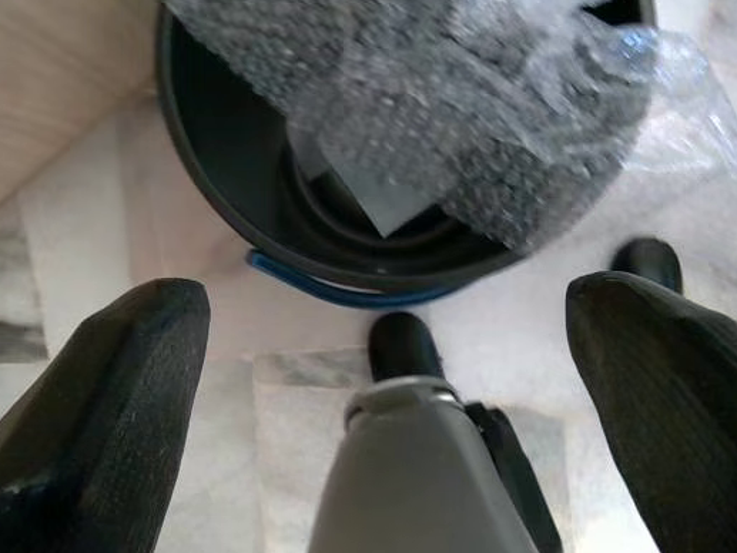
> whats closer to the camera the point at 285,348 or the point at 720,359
The point at 720,359.
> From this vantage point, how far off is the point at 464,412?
325 millimetres.
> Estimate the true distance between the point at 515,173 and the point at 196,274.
416 millimetres.
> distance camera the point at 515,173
292 millimetres.
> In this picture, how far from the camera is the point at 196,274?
614 millimetres.
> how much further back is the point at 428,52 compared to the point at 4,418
207 millimetres.
